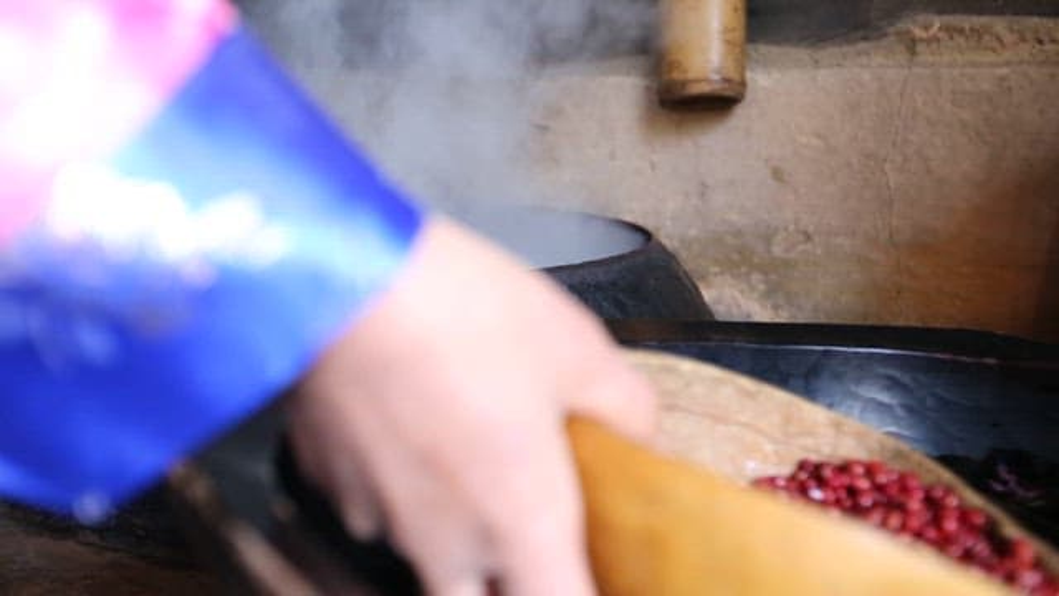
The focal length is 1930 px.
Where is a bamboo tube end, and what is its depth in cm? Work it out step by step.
Location: (702, 93)
Edges: (659, 95), (745, 90)
Size in the image = √((745 - 659)² + (95 - 90)²) = 86 px
Real size ≈ 8.4 cm
Distance from the camera = focal length × real size / size in the image = 1930 × 8.4 / 86 = 188.5 cm
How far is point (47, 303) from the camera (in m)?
0.866
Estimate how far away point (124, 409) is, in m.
0.876
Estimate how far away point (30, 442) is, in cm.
88.3
